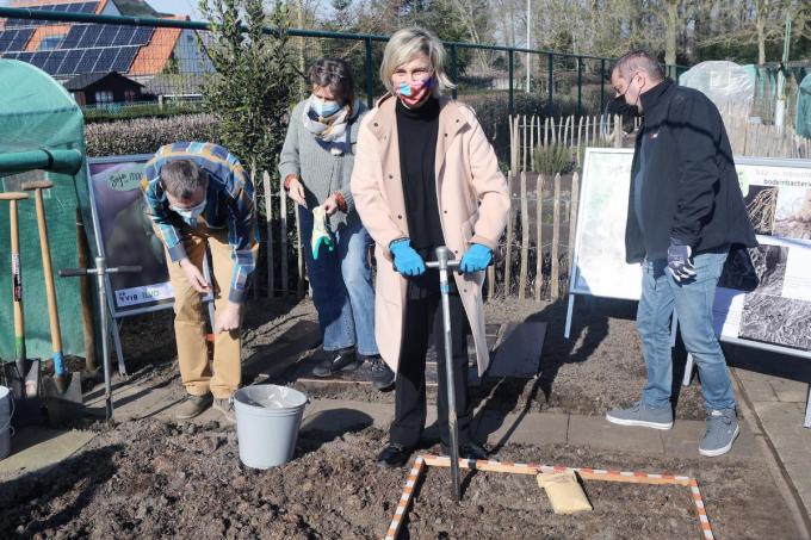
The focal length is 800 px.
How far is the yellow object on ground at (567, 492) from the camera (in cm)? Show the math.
Edge pixels: (536, 475), (592, 509)
Physical size ≈ 27.5 cm
Apparent size = √((592 - 536)² + (509 - 475)²) = 66 px
Distance from the camera = focal length × physical size / apparent size = 800 × 27.5 / 66 = 333.3 cm
